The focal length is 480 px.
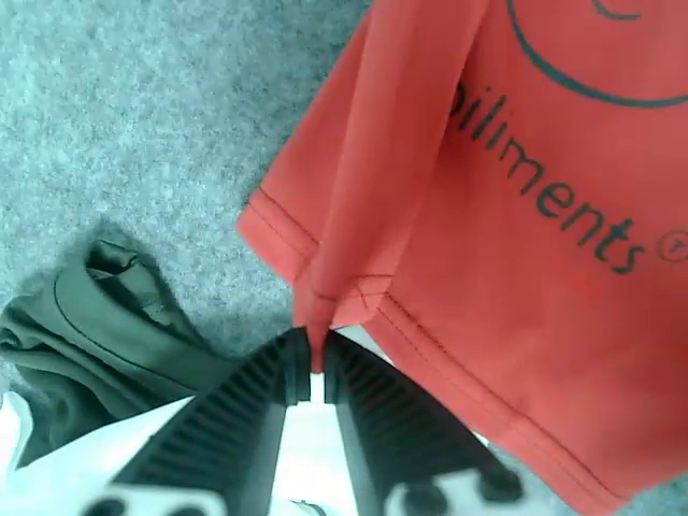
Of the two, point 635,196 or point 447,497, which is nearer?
point 447,497

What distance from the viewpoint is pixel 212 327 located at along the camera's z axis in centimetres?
21.5

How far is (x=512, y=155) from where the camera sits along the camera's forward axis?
0.154 m

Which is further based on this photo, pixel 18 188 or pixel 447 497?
pixel 18 188

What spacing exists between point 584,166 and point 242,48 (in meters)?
0.130

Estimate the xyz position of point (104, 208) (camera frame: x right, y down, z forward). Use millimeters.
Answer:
(-103, -21, 211)

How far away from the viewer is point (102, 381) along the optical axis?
0.676ft

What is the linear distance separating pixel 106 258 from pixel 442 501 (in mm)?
174

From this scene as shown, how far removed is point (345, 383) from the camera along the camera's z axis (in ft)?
0.361

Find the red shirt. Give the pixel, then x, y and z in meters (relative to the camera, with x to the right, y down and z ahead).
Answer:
(430, 321), at (0.033, 0.024, 0.180)

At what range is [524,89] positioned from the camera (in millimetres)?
148

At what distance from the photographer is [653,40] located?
0.485 feet

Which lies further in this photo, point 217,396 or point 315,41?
point 315,41

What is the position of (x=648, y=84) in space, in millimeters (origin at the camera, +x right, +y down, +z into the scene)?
(95, -54, 151)

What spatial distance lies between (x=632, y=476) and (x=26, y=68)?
0.289 meters

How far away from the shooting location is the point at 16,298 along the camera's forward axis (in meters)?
0.206

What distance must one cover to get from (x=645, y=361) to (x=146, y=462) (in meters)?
0.166

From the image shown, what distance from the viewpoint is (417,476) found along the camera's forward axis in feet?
0.268
